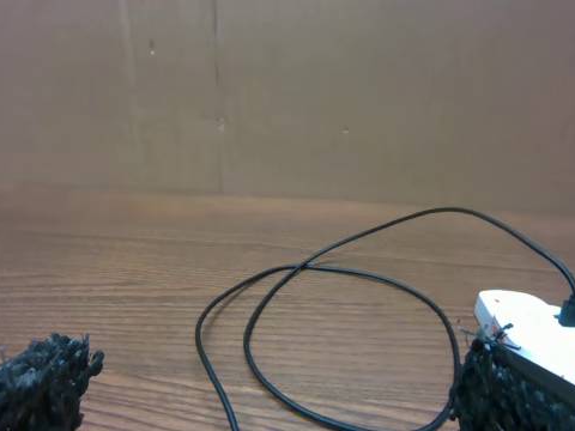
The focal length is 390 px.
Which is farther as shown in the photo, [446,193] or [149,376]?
[446,193]

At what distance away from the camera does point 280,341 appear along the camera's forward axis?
352 millimetres

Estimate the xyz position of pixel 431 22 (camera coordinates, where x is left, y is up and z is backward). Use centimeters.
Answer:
(-19.3, 25.9, -52.0)

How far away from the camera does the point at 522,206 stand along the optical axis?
2.003 ft

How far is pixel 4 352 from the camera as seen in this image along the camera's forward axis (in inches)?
12.84

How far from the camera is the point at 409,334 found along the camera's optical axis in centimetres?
36.5

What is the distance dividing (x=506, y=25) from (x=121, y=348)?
1.952ft

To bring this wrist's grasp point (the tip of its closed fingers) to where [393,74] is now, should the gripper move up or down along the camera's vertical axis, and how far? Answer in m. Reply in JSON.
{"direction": "up", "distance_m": 0.234}

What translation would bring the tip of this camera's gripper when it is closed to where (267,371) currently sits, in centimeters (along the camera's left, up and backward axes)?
(1.4, -9.5, -22.6)

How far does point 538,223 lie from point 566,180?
0.08 metres

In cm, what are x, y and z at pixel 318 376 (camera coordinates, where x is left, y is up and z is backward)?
(-2.5, -13.2, -31.9)

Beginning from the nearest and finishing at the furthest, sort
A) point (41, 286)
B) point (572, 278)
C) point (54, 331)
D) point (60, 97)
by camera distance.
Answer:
point (572, 278) < point (54, 331) < point (41, 286) < point (60, 97)

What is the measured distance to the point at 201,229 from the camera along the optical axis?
539 mm

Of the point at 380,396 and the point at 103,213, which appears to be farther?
the point at 103,213

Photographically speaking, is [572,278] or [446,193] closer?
[572,278]

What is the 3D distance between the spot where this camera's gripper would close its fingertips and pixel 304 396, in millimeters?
232

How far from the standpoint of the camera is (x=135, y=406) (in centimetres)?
28.8

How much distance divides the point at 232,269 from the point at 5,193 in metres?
0.46

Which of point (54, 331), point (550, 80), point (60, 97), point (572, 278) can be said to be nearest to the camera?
point (572, 278)

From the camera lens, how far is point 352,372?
1.062ft

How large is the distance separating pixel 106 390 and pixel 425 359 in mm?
265

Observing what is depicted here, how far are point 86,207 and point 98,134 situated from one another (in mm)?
126

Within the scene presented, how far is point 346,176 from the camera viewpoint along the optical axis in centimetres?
62.0

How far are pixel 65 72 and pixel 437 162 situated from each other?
59.4cm

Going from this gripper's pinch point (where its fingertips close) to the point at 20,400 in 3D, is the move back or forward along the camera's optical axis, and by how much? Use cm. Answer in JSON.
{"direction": "back", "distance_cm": 2.6}

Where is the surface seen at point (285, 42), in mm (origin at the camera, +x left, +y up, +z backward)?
(3, 245, -548)

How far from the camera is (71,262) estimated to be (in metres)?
0.46
